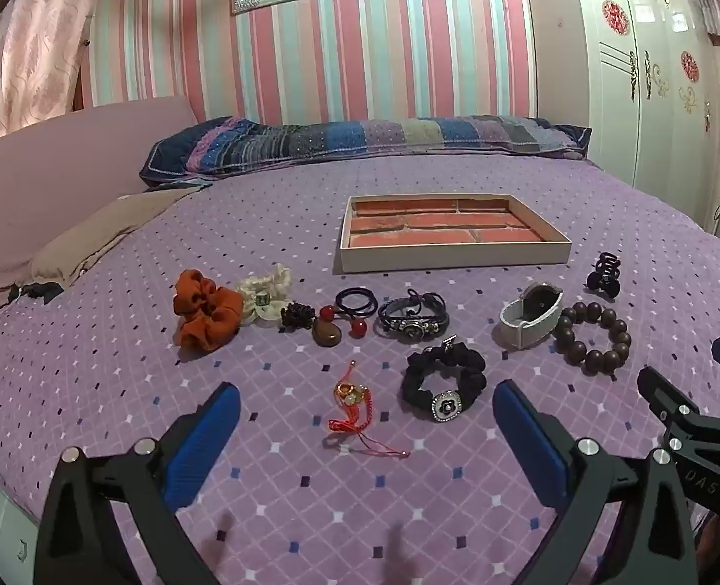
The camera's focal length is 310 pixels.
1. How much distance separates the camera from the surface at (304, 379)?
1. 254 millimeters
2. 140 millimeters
1
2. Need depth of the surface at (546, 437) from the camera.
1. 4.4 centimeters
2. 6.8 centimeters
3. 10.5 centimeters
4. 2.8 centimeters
2
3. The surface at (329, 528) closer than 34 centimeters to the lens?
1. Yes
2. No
1
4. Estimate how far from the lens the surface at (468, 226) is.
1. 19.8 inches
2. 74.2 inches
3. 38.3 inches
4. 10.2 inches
1
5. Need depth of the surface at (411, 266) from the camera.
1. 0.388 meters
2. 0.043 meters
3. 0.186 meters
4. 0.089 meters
1
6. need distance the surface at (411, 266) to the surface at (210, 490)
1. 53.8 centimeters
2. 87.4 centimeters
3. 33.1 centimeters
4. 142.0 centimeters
3
